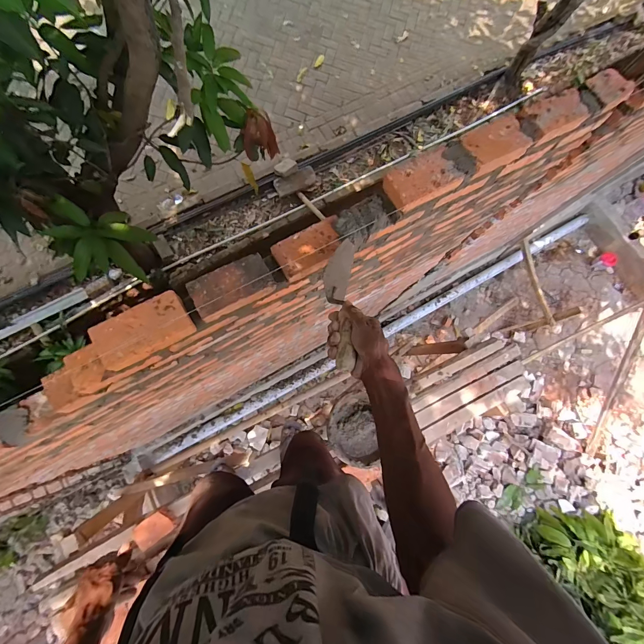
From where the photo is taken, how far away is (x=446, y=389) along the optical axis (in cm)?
137.7

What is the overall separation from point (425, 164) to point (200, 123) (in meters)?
1.19

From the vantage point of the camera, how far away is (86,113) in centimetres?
140.5

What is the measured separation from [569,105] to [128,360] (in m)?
1.05

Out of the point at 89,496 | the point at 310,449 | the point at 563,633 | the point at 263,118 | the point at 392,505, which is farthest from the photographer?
the point at 89,496

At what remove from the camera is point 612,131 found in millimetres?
1006

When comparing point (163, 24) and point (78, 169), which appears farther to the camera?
point (78, 169)

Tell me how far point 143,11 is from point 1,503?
5.879 feet

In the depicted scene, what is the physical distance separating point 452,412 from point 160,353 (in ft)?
3.78

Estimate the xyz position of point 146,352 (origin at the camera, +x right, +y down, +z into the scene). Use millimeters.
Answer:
(-314, 55, 594)

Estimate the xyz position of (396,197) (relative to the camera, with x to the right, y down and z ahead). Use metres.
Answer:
(0.147, -0.245, 0.656)

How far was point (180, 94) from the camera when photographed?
4.567 ft

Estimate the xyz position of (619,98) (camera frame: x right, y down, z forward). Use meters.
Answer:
(0.679, -0.512, 0.757)

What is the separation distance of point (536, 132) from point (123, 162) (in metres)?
1.59

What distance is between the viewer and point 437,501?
384 millimetres

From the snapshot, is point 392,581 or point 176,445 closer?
point 392,581

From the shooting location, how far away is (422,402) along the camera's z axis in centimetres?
135.6

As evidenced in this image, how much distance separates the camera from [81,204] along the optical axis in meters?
1.69

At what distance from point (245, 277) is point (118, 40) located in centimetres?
160.2

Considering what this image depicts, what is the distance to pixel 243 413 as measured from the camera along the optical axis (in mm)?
2516

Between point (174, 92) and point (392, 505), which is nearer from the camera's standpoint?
point (392, 505)

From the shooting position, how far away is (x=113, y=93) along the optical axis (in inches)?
61.64

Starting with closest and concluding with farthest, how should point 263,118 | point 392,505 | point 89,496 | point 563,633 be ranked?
1. point 563,633
2. point 392,505
3. point 263,118
4. point 89,496
